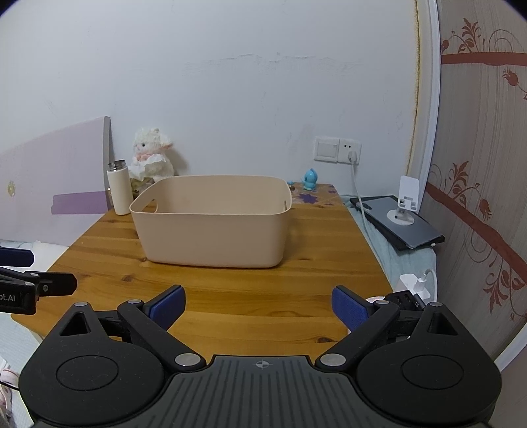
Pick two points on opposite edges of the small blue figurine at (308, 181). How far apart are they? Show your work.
True size ≈ 7.3 cm
Opposite edges: (307, 190), (312, 169)
Size in the image = √((312 − 307)² + (190 − 169)²) = 22 px
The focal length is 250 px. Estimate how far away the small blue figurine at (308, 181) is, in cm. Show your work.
Depth = focal length × true size ÷ size in the image = 250 × 7.3 ÷ 22 = 83.0 cm
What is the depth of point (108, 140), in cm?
77.2
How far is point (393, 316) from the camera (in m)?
0.077
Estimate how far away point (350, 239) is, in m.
0.544
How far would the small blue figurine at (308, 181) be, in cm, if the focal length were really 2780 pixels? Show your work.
Depth = focal length × true size ÷ size in the image = 2780 × 7.3 ÷ 22 = 922.5 cm
